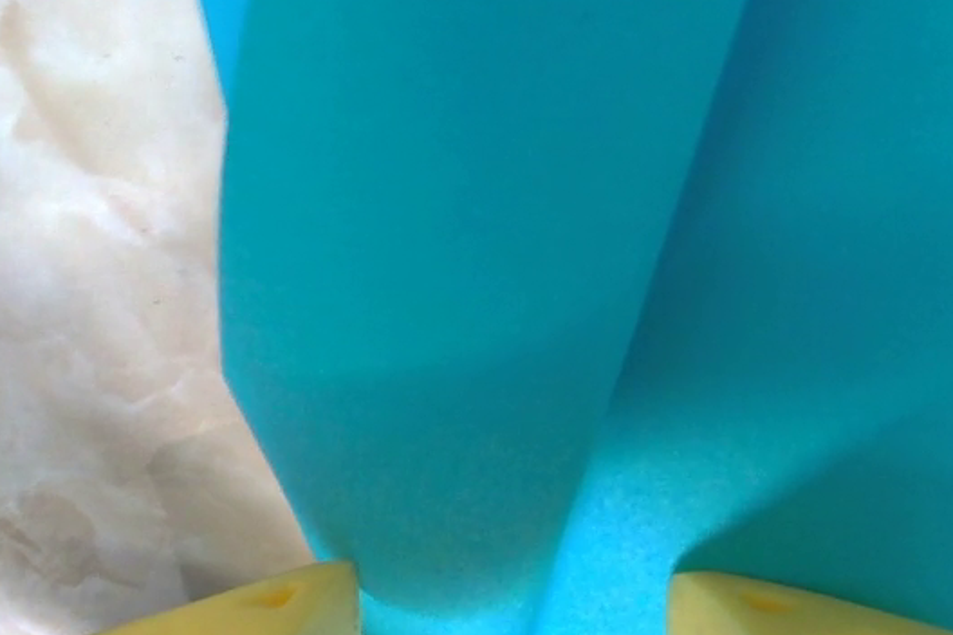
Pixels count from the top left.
**Question:** Measure how far the cyan-blue paper at (x=659, y=215) is from the gripper's fingertips. (Unit: inches)
**Answer:** Approximately 2.1in.

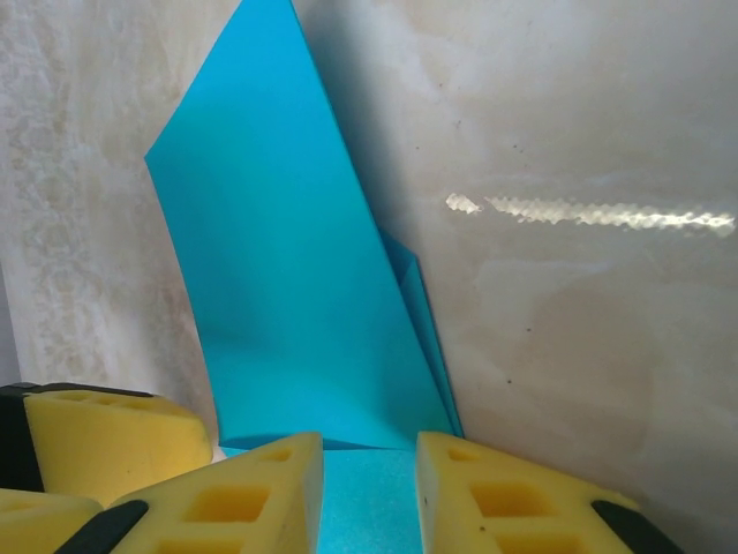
**Question:** Measure how far the paper at (x=311, y=346) is from the gripper's fingertips. (Unit: inches)
**Answer:** Approximately 1.2in.

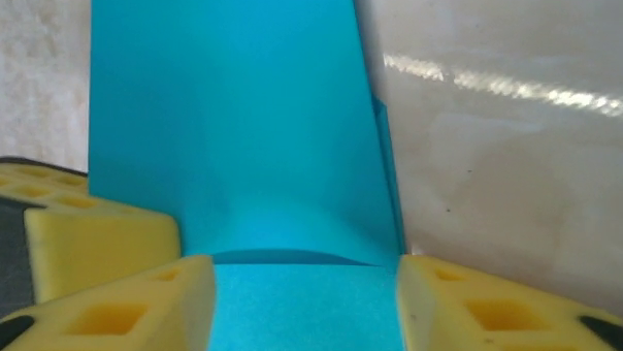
**Question:** Measure how far the paper at (x=233, y=126) is from the gripper's fingertips. (Unit: inches)
**Answer:** Approximately 2.0in.

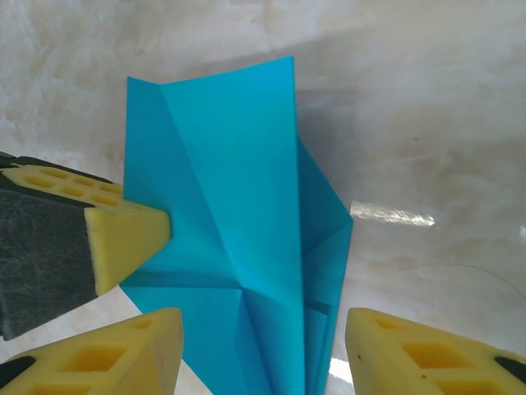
**Question:** Measure how far the paper at (x=251, y=265) is from the gripper's fingertips. (Unit: inches)
**Answer:** Approximately 1.3in.

